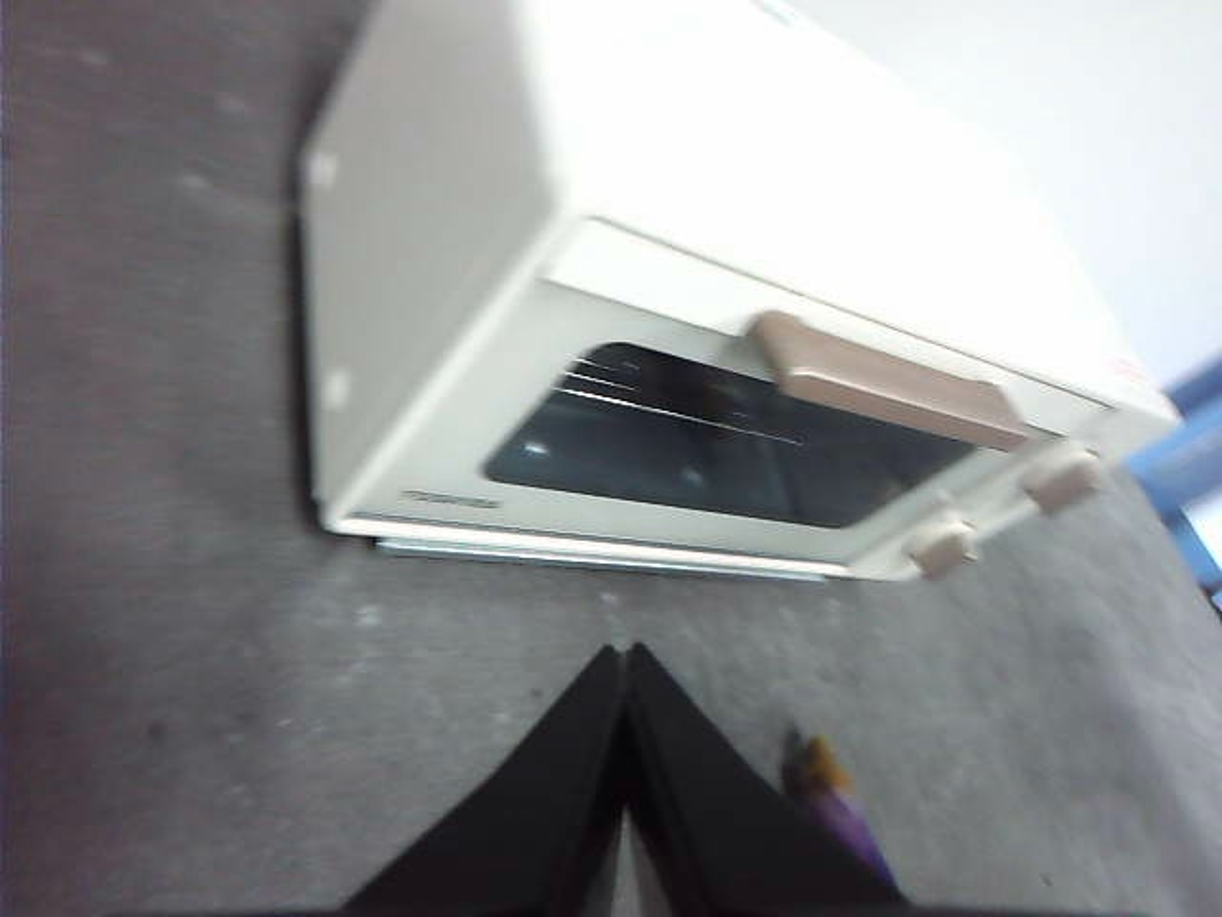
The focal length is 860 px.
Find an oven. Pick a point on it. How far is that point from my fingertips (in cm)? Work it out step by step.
Where the fingertips would meet: at (632, 668), depth ≈ 12.3 cm
Oven: at (573, 190), depth ≈ 22.1 cm
Forward = object depth − fingertip depth = 22.1 − 12.3 = 9.8 cm
Right of the fingertips ≈ -1.4 cm
Down from the fingertips ≈ -9.8 cm
Straight-line distance = √(forward² + right² + down²) = √(9.8² + (-1.4)² + (-9.8)²) = 13.9 cm
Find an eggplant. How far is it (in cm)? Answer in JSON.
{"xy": [835, 812], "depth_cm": 41.1}
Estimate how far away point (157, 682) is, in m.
0.292
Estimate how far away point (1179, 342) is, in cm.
138.1
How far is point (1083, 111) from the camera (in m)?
0.972
